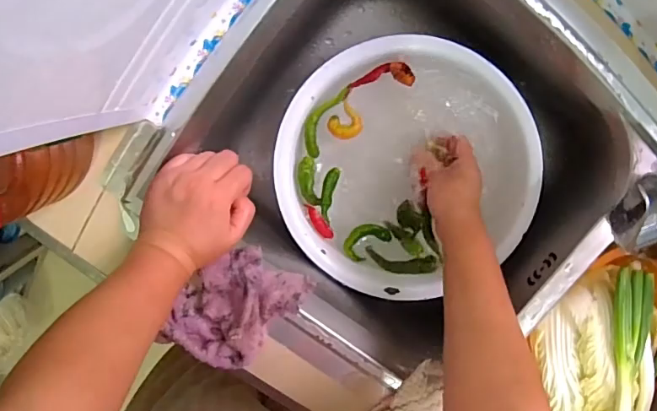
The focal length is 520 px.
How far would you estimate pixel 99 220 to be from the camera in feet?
1.61

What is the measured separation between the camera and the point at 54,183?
1.326 feet

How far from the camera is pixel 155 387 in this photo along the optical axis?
0.71 metres

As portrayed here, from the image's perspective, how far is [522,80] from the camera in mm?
591

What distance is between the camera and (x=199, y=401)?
0.61 m

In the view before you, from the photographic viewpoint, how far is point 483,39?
556mm

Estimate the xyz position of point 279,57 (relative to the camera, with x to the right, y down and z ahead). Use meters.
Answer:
(-0.055, -0.170, 0.571)

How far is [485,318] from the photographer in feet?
1.49

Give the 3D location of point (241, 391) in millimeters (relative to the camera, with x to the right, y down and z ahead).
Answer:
(-119, 245, 654)

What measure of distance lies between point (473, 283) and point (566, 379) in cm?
24.0

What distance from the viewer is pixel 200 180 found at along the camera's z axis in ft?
1.48

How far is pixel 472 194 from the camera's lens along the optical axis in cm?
54.6

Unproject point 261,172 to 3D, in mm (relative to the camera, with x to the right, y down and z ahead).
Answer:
(-84, -43, 651)
